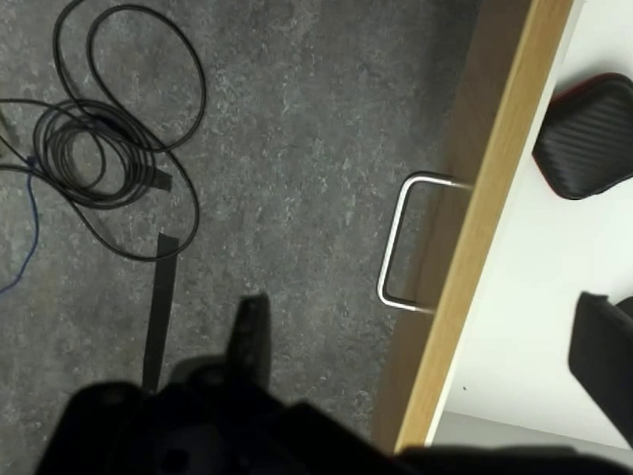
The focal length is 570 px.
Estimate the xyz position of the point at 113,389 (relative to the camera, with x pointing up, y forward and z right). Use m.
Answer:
(-0.029, 0.107, -0.038)

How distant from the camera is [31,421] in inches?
63.04

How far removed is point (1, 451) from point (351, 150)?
136.8cm

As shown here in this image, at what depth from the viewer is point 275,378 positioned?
4.714 feet

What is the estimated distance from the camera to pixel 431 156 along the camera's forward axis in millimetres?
1156

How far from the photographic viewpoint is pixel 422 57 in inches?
42.43

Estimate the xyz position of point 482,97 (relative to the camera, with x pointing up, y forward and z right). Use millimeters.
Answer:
(80, 331, 95)

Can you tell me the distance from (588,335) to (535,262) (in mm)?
322

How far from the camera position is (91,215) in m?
1.31

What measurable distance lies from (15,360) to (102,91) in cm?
79.8

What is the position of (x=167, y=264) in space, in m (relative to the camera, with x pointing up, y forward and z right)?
(-0.063, 1.341, -0.350)

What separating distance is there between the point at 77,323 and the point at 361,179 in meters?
0.81

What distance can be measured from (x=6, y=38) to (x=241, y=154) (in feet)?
1.71

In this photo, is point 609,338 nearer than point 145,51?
Yes

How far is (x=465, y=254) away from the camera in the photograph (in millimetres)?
330

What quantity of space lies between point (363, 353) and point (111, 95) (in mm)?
805

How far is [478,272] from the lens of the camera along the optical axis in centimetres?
33.4

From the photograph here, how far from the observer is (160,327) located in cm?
142.1

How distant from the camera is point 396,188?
119.3 centimetres

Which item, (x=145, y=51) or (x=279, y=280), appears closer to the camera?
(x=145, y=51)

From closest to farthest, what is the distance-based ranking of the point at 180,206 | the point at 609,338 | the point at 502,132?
the point at 609,338 < the point at 502,132 < the point at 180,206

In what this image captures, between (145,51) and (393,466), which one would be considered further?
(145,51)

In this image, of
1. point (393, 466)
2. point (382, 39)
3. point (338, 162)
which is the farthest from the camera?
point (338, 162)
